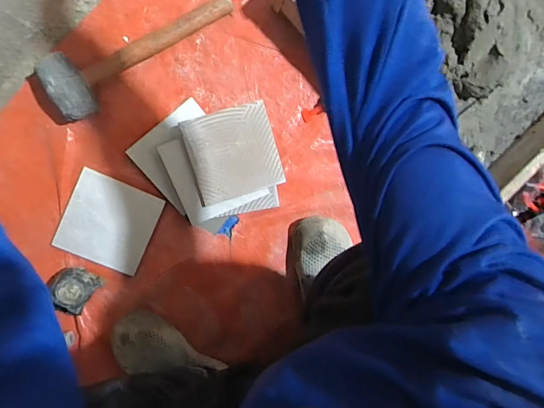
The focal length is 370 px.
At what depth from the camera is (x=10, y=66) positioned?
1.949 ft

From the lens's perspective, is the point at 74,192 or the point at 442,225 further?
the point at 74,192

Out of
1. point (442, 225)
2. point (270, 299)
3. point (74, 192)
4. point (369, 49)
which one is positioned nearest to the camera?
point (442, 225)

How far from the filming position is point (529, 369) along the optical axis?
7.23 inches

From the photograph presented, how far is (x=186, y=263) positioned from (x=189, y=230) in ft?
0.21

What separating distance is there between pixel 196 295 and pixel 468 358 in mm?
566

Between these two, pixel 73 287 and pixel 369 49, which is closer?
pixel 369 49

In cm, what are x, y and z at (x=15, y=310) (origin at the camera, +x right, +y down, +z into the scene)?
(-18.6, 7.7, 26.6)

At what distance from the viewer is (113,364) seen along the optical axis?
688mm

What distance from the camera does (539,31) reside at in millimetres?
685

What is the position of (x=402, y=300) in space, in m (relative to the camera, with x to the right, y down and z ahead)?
(0.084, 0.062, 0.236)

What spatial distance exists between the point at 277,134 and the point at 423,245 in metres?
0.48

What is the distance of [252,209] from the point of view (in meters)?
0.67

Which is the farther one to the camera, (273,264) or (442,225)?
(273,264)

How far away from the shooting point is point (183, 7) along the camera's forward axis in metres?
0.62

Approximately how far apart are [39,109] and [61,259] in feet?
0.86

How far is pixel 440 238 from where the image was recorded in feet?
0.74

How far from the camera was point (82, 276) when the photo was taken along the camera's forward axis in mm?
631

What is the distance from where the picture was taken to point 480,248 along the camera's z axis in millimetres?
221

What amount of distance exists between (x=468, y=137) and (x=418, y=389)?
596 millimetres

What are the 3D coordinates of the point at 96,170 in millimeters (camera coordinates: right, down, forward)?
(-307, -58, 640)

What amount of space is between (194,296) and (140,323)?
104mm

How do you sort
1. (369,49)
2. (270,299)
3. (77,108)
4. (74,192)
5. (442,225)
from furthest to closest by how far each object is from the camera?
(270,299)
(74,192)
(77,108)
(369,49)
(442,225)
